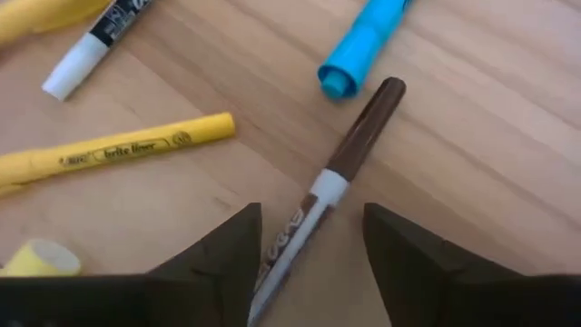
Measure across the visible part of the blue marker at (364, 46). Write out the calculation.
Physical size ≈ 1.5 cm
Edges: (345, 34), (378, 54)
Size in the image = √((378 − 345)² + (54 − 34)²) = 39 px
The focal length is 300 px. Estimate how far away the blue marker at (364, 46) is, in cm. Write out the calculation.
Depth = focal length × physical size ÷ size in the image = 300 × 1.5 ÷ 39 = 11.5 cm
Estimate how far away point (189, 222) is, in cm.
11.2
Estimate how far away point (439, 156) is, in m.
0.12
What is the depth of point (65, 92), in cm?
12.2
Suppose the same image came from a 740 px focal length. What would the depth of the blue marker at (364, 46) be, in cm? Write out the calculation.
Depth = focal length × physical size ÷ size in the image = 740 × 1.5 ÷ 39 = 28.5 cm
